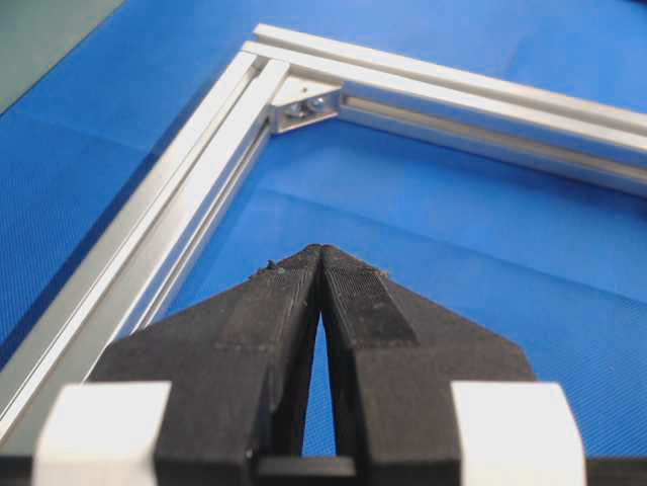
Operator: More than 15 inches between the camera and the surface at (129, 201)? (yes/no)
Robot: no
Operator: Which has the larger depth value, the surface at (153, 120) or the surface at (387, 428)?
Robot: surface at (153, 120)
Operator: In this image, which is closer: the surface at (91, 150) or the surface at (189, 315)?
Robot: surface at (189, 315)
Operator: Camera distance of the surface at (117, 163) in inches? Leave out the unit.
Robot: 12.7
